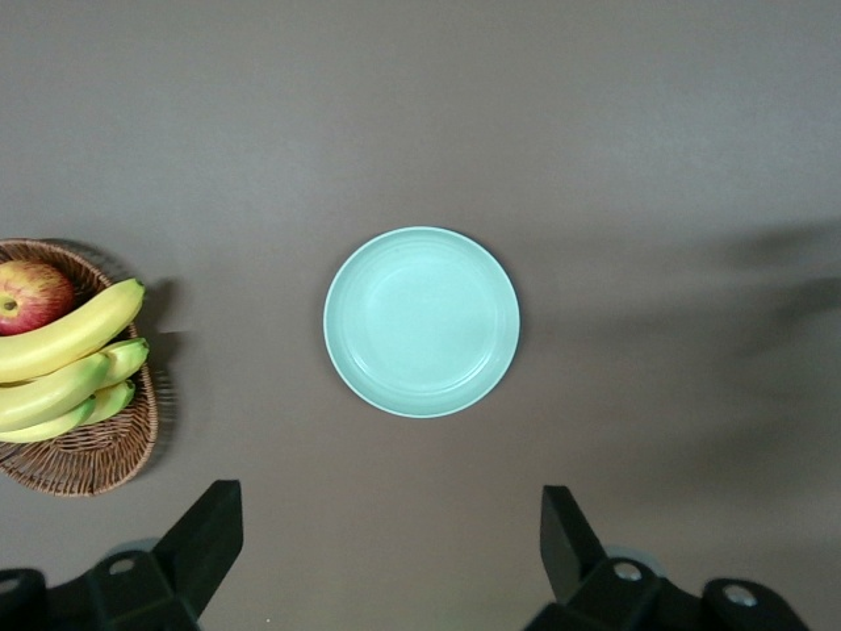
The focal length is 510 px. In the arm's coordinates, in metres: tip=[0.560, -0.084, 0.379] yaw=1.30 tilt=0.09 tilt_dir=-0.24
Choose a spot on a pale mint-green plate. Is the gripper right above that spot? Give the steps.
Pale mint-green plate: at (422, 312)
Spot straight below the gripper: (413, 316)
Gap right in the picture ≈ 0.008 m
Gap up in the picture ≈ 0.003 m
Picture right, in the arm's axes = (cos(yaw), sin(yaw)) = (cos(1.30), sin(1.30)) = (0.267, 0.964)
Picture up, in the arm's axes = (-sin(yaw), cos(yaw)) = (-0.964, 0.267)
Move = gap right · picture right + gap up · picture up = 0.008 · (0.267, 0.964) + 0.003 · (-0.964, 0.267) = (-0.001, 0.009) m
Goal = tip + move = (0.560, -0.084) + (-0.001, 0.009) = (0.559, -0.075) m
Length of the move = √((-0.001)² + 0.009²) = 0.009 m
Lined up (within 0.02 m)? 0.009 < 0.02, so yes
